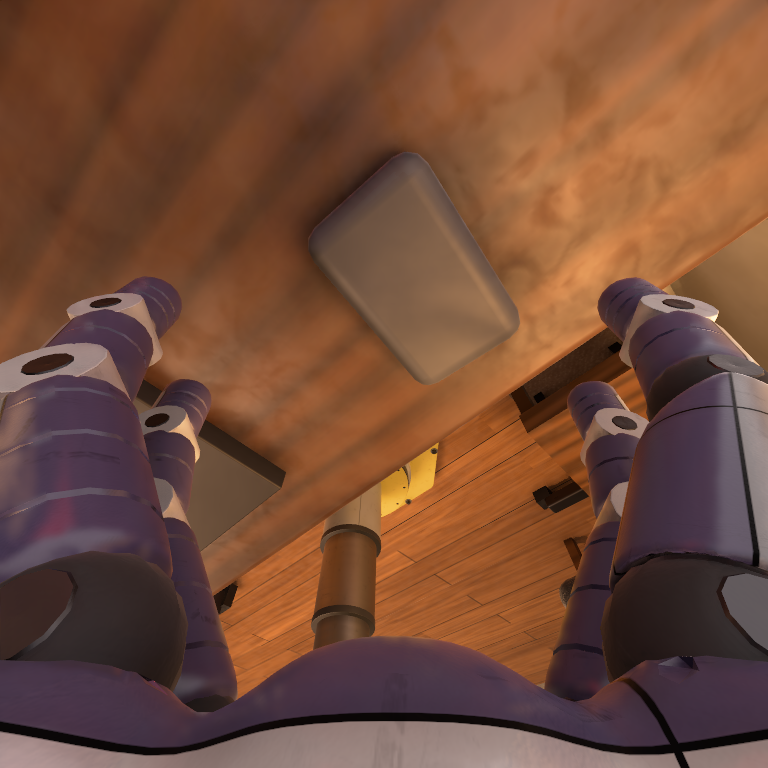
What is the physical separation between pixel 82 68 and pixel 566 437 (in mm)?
846

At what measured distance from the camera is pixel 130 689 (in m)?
0.044

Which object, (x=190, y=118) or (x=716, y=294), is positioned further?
(x=716, y=294)

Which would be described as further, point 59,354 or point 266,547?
point 266,547

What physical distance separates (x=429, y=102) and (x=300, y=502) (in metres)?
0.355

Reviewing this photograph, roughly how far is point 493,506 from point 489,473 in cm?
19.5

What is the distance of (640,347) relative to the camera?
0.135 meters

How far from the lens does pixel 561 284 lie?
264mm

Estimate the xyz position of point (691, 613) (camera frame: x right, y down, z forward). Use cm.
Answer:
(4.1, 3.0, 4.9)

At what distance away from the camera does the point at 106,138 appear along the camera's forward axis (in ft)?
0.721

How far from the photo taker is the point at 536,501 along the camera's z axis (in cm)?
143.7

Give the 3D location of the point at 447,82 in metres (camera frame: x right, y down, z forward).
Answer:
(0.035, -0.167, 0.204)

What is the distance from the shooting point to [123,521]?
6.3 cm

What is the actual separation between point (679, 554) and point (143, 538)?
90 mm

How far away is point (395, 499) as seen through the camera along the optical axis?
1.270 meters

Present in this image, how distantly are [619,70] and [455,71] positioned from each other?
0.292ft

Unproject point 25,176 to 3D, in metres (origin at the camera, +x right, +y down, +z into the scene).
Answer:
(-0.224, -0.129, 0.231)

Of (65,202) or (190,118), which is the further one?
(65,202)

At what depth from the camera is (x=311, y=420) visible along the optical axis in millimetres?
331

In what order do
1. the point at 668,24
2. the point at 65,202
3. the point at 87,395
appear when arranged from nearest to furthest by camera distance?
the point at 87,395, the point at 668,24, the point at 65,202

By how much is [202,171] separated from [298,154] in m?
0.061

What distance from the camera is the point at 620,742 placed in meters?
0.038

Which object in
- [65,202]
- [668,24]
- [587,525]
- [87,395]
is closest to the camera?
[87,395]
